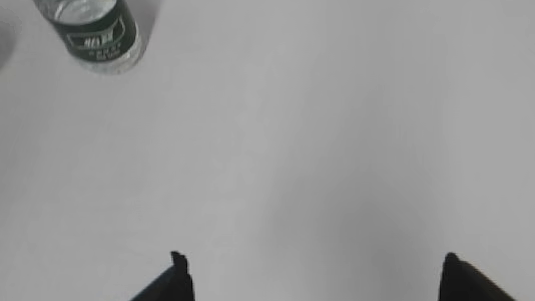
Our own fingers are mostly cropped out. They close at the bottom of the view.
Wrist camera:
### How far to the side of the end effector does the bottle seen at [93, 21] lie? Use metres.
0.166 m left

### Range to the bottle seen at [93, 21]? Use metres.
approximately 0.380 m

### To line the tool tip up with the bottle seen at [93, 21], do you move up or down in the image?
up

